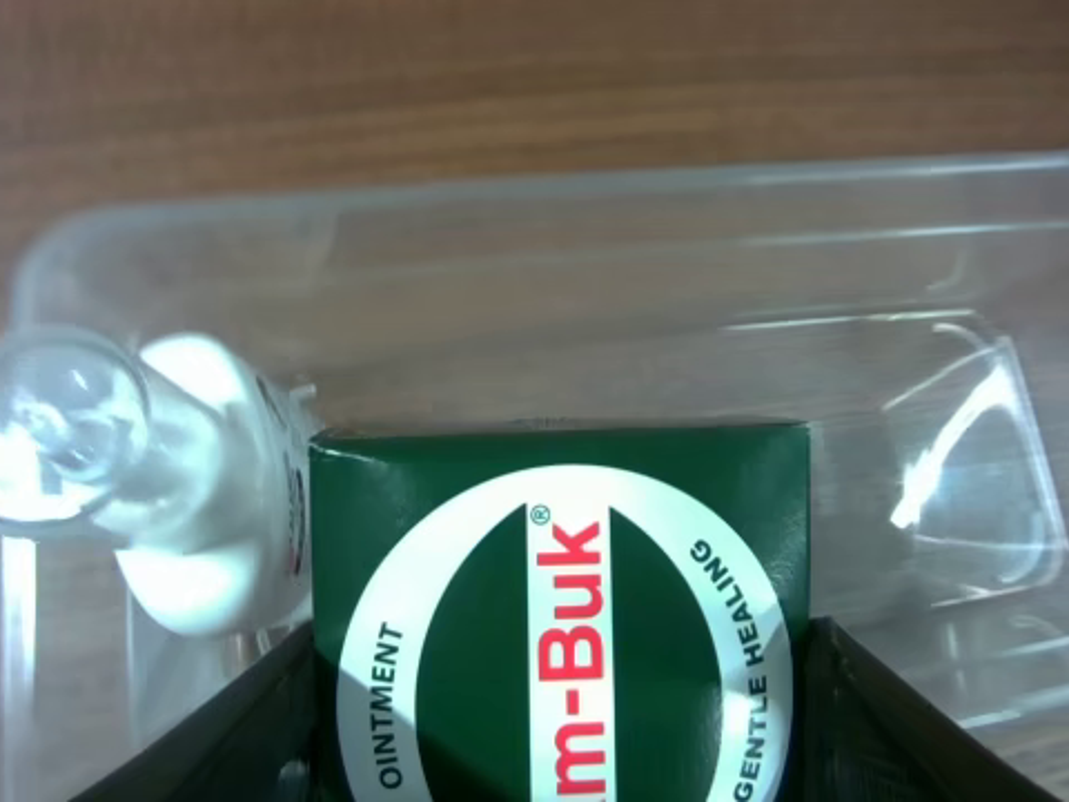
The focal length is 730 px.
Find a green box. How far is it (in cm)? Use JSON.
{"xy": [562, 569], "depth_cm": 8.5}
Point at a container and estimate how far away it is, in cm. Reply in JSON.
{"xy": [918, 304], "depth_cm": 28.7}
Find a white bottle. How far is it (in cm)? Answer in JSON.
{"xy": [136, 455], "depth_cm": 10.6}
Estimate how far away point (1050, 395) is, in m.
0.285
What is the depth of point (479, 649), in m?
0.083
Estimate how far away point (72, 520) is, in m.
0.102
